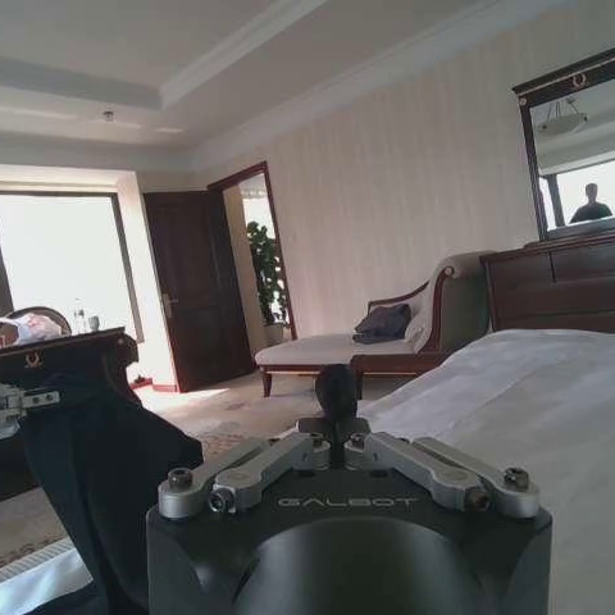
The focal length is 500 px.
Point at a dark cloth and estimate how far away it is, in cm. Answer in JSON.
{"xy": [383, 326], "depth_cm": 350.7}
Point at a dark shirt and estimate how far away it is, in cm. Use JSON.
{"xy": [595, 210], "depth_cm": 300.7}
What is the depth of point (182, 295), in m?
5.091
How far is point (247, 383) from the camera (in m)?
4.841
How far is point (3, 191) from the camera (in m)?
4.988
